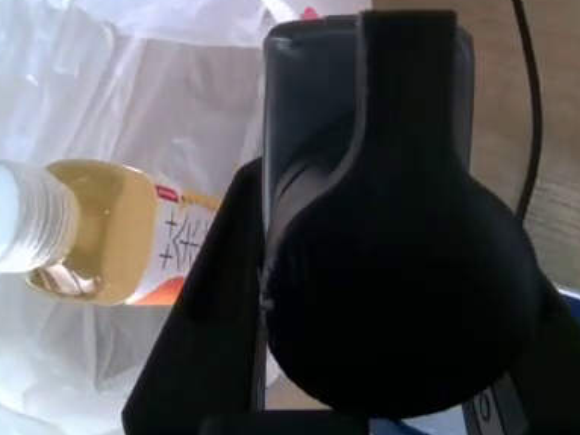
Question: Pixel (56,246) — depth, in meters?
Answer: Its depth is about 0.181 m.

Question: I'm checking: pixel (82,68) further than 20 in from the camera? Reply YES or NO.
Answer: NO.

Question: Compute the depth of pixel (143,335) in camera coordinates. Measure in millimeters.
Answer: Its depth is about 342 mm.

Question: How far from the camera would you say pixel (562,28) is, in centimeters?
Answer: Somewhere near 28.6 cm.

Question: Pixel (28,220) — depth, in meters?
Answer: Looks like 0.170 m.

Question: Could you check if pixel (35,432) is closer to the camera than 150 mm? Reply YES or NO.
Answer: NO.

